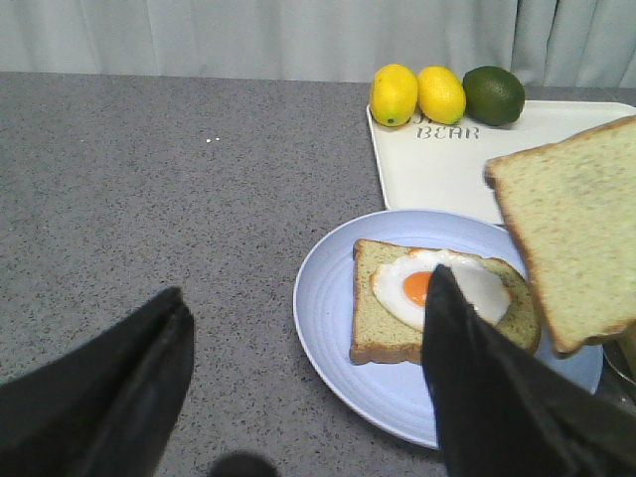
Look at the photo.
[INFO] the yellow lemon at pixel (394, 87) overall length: 8.0 cm
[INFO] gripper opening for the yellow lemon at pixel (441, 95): 5.8 cm
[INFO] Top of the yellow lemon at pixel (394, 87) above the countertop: 6.7 cm
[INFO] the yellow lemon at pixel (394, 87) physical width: 5.7 cm
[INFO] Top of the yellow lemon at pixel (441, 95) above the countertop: 6.3 cm
